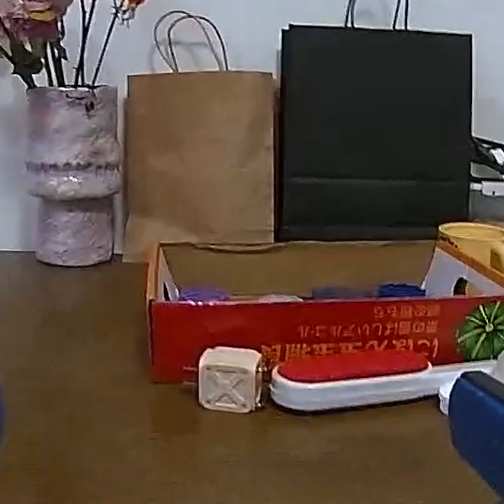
Operator: quick one: does the red box at (x=325, y=328) move right or left to get to the cube at (x=231, y=378)?
Robot: Left
Operator: is the cube at (x=231, y=378) narrow enough for a gripper opening of 10 cm?
Robot: Yes
